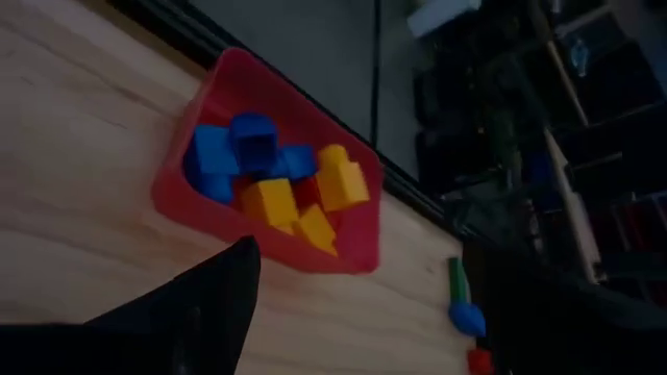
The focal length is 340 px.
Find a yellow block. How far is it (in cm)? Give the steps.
Pixel: (341, 181)
Edge pixels: (337, 164), (347, 208)
Apparent size = √((347 − 337)² + (208 − 164)²) = 45 px
Physical size ≈ 4.0 cm
Distance = focal length × physical size ÷ apparent size = 340 × 4.0 ÷ 45 = 30.2 cm
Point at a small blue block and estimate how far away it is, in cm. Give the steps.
Pixel: (466, 317)
Edge pixels: (466, 303), (466, 334)
Apparent size = 334 − 303 = 31 px
Physical size ≈ 4.8 cm
Distance = focal length × physical size ÷ apparent size = 340 × 4.8 ÷ 31 = 52.6 cm
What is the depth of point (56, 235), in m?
0.191
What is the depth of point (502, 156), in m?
2.223
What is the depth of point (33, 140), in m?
0.197
